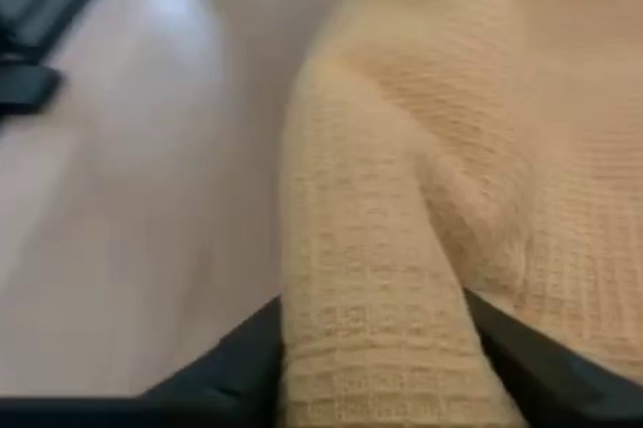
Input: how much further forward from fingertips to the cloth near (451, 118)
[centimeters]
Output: 1.6
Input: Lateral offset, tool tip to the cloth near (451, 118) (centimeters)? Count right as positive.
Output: 1.7
